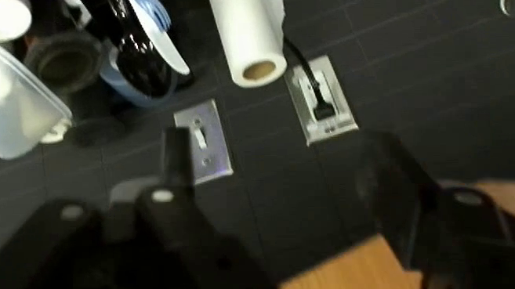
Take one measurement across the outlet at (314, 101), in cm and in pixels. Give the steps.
Real span: about 6.4 cm
Opposite edges: (295, 108), (343, 91)
Apparent span = sqrt((343 - 295)^2 + (108 - 91)^2) = 51 px
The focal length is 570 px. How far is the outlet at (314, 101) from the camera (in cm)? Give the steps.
Distance = focal length * real span / apparent span = 570 * 6.4 / 51 = 71.5 cm
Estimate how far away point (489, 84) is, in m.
0.682
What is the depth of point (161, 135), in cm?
82.9
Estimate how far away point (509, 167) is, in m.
0.636
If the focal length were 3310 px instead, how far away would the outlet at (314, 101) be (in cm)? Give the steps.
Distance = focal length * real span / apparent span = 3310 * 6.4 / 51 = 415.4 cm
